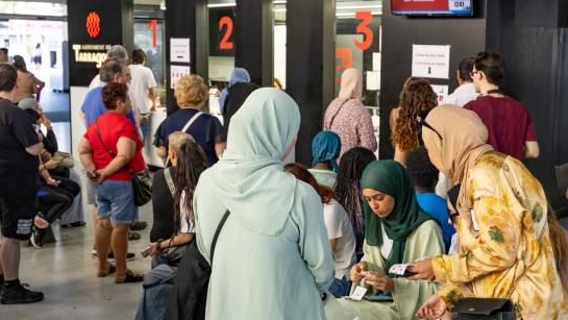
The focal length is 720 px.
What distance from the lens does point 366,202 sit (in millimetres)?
3543

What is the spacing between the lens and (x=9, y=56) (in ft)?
58.1

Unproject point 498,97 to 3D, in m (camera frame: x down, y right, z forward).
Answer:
(-0.42, 1.45, 4.81)

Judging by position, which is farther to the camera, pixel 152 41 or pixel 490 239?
pixel 152 41

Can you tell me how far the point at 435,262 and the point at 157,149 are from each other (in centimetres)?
345

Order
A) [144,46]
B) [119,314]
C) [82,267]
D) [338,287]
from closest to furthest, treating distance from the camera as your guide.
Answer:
[338,287], [119,314], [82,267], [144,46]

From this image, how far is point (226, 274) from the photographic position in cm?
245

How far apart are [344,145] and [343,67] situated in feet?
7.51

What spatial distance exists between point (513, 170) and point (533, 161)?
16.8 ft

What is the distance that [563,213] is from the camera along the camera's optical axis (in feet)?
25.0

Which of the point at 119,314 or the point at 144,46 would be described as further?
the point at 144,46

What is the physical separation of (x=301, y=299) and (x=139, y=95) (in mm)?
7307

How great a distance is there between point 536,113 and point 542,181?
0.76 meters

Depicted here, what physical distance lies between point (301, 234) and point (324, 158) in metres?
2.21

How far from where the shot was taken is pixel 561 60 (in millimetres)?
7268

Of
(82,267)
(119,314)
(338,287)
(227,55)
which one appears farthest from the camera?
(227,55)

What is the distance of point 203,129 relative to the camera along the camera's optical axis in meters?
5.56

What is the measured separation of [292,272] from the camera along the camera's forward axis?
7.83 ft

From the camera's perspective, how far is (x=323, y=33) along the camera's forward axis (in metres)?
7.95

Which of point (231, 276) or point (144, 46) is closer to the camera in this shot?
point (231, 276)

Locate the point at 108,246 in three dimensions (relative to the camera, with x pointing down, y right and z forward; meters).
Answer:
(0.70, -1.41, 5.94)

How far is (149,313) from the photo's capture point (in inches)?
174

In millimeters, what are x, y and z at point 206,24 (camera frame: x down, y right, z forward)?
(-1813, -1030, 9703)
